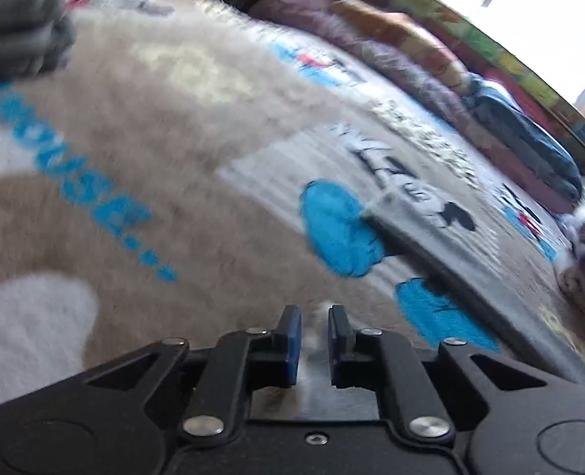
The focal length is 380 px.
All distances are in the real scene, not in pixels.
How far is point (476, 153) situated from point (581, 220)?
0.590m

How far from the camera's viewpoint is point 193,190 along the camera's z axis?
246mm

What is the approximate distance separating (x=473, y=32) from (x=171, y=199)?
166.0cm

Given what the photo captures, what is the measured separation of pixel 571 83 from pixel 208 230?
6.432 ft

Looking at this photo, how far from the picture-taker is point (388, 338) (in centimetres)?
9.8

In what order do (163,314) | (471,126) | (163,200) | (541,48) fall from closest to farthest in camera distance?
1. (163,314)
2. (163,200)
3. (471,126)
4. (541,48)

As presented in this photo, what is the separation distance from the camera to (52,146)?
20.4cm

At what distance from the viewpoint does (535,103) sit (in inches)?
53.74

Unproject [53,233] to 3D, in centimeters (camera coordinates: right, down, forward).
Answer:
(-12.1, -0.1, 16.5)

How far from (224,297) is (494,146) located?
1.217m

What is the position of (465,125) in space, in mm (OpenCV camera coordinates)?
(570, -372, 1133)

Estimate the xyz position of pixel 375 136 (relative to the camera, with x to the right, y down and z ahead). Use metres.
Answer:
(0.129, -0.158, 0.577)

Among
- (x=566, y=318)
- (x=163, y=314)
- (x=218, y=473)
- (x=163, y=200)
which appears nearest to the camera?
(x=218, y=473)

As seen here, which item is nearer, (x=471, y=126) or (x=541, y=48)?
(x=471, y=126)

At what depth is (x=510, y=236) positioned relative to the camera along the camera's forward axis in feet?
1.841

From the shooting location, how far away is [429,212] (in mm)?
437

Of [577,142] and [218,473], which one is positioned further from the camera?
[577,142]

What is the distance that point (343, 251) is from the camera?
0.925 feet

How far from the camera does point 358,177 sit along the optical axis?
40.9 centimetres

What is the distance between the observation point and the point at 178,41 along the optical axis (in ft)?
1.515

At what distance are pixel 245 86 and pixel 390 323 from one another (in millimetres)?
350

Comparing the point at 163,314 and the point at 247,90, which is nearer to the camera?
the point at 163,314

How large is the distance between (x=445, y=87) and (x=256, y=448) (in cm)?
137.4
